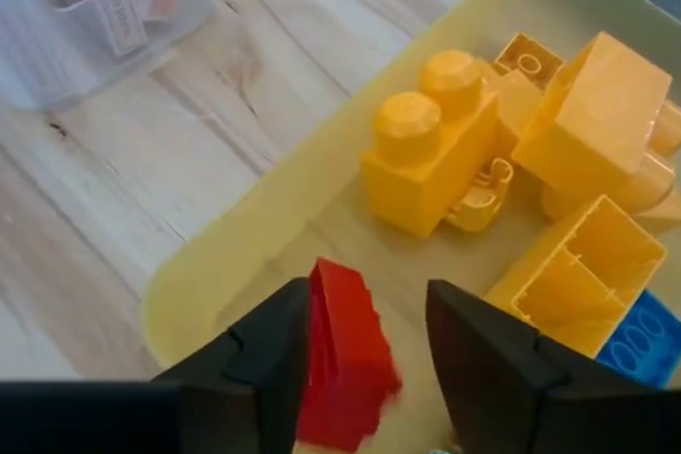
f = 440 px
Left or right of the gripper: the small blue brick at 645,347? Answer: right
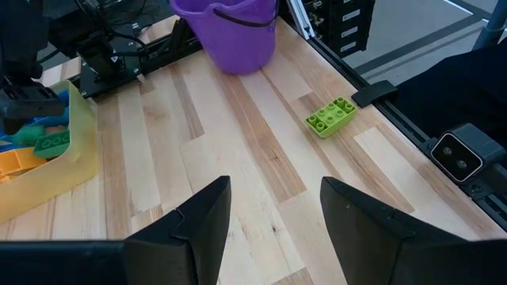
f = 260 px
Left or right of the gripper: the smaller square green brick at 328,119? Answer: right
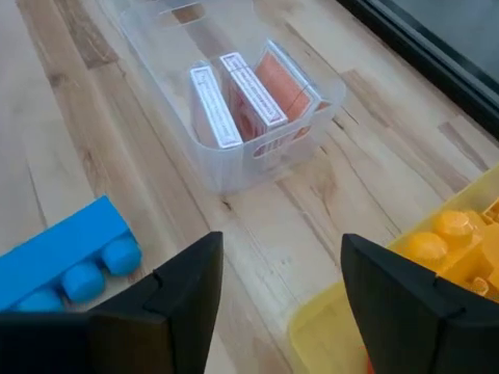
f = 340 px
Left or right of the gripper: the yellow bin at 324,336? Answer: right
